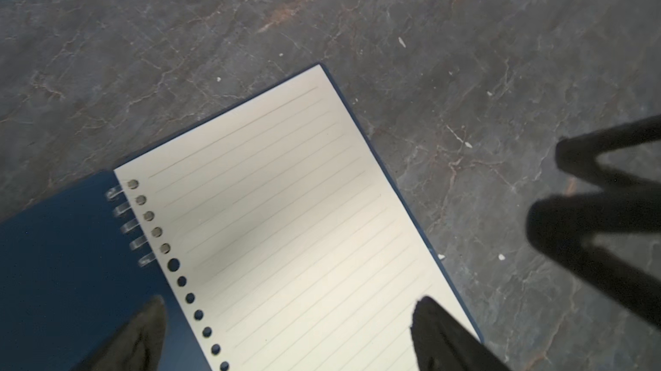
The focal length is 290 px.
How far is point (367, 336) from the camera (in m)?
0.176
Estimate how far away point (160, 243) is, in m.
0.165
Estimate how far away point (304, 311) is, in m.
0.172
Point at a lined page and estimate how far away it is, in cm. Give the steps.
Pixel: (281, 221)
Opposite edges: (189, 323), (406, 212)
Apparent size = √((406 - 189)² + (323 - 212)²) = 244 px
True size ≈ 14.8 cm
Distance = focal length · true size / apparent size = 290 · 14.8 / 244 = 17.6 cm
